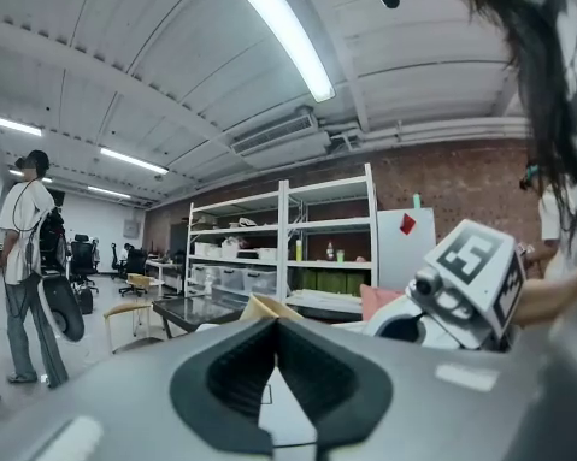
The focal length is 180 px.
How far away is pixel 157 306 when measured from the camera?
1205mm

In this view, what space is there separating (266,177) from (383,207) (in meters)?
2.033

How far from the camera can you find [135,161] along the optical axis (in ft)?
7.800

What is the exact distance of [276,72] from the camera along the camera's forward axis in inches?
60.89

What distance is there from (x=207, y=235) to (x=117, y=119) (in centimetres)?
261.0

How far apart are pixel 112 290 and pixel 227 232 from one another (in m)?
3.494

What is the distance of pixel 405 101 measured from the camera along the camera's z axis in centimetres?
181.2

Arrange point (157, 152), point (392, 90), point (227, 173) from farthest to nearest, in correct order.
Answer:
point (227, 173), point (157, 152), point (392, 90)

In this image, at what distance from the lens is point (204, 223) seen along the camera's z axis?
10.242ft

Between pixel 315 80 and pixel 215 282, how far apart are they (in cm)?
275.9

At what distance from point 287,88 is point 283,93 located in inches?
3.37

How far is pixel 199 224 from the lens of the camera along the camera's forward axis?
3115mm

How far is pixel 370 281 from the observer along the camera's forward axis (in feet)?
6.380

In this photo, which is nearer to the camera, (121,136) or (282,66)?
(282,66)

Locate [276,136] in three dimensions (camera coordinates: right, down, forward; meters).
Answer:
(-0.148, -1.276, 2.286)

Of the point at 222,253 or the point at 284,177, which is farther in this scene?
the point at 284,177

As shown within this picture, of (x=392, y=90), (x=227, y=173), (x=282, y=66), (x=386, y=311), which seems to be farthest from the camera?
(x=227, y=173)

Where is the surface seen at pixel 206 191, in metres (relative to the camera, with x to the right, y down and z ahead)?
(-1.990, -0.947, 4.099)

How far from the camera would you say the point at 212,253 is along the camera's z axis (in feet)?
9.144

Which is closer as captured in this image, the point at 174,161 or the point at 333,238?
the point at 333,238

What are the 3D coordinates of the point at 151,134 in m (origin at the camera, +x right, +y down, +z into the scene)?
(-2.231, -1.601, 2.286)

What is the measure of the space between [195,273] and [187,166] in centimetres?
238.7

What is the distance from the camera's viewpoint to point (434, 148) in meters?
1.985
